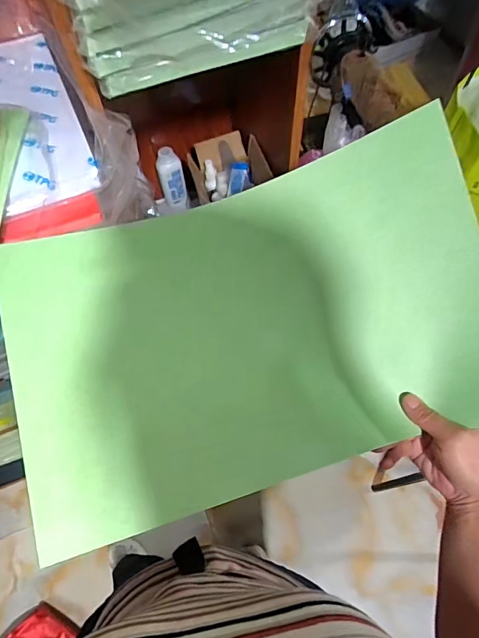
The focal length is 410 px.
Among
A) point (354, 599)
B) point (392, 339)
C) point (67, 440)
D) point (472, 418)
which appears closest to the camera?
point (67, 440)

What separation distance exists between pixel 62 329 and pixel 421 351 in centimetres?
34.5

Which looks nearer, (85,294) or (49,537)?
(49,537)

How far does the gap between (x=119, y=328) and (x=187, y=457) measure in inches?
5.41

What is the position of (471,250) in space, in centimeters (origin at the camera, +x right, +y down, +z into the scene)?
(20.8, -5.9, 37.8)

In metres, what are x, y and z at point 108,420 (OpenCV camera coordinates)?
(-0.116, 0.091, 0.349)

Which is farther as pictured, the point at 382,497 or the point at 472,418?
the point at 382,497

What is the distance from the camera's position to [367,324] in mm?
428

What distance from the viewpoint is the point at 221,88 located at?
819mm

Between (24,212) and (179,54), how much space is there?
0.770 ft

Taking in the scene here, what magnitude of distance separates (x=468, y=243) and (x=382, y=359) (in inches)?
5.17

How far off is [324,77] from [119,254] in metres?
0.758

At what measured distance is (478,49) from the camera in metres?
1.723

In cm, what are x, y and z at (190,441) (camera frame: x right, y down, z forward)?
(-4.4, 11.2, 35.5)

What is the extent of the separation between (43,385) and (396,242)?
0.357 metres

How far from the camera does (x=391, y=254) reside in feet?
1.364

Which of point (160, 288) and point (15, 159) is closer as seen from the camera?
point (160, 288)

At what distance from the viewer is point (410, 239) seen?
0.407 metres

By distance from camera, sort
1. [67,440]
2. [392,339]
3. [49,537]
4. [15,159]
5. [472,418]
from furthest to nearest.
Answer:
[15,159]
[392,339]
[472,418]
[67,440]
[49,537]

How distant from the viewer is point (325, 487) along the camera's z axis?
4.452ft

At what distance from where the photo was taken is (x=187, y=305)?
0.405 m

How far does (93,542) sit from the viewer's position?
0.981 ft

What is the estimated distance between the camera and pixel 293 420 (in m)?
0.380
